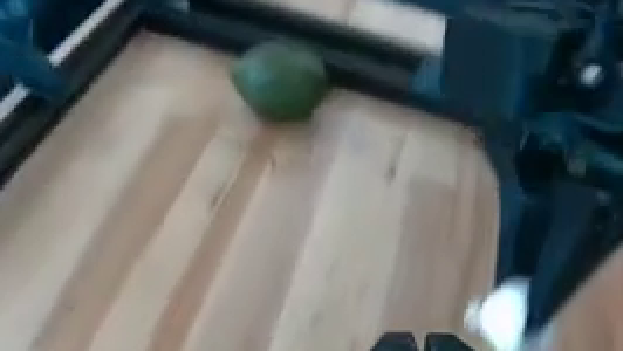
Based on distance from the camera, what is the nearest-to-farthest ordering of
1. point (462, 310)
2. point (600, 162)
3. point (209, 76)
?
point (600, 162)
point (462, 310)
point (209, 76)

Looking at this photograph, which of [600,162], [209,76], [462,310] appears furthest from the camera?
[209,76]

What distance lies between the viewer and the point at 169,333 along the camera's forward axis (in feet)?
1.333

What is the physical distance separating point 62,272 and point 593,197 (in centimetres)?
28.8

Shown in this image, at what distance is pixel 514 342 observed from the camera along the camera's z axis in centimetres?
30.8

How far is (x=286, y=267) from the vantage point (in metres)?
0.461

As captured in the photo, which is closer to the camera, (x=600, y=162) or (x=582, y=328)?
(x=600, y=162)

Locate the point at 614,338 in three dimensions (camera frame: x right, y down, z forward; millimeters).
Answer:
(194, 104, 467)

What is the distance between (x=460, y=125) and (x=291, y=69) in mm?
155

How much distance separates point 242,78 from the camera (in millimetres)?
566

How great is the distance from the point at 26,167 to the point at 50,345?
0.142 meters

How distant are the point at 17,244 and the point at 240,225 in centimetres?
13.0

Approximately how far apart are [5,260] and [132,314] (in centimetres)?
7.8

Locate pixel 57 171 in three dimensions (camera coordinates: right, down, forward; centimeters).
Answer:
(-15.9, -0.1, 49.0)

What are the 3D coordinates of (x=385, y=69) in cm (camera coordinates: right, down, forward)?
(6.2, -8.7, 63.8)

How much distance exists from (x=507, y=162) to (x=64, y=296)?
0.809ft

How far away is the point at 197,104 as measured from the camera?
1.893ft

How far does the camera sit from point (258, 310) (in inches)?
16.98

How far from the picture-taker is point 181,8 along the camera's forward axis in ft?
2.136

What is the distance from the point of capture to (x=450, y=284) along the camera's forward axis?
0.476 m

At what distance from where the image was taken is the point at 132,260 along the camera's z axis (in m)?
0.442

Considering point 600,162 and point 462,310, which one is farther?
point 462,310

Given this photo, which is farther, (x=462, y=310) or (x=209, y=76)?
(x=209, y=76)
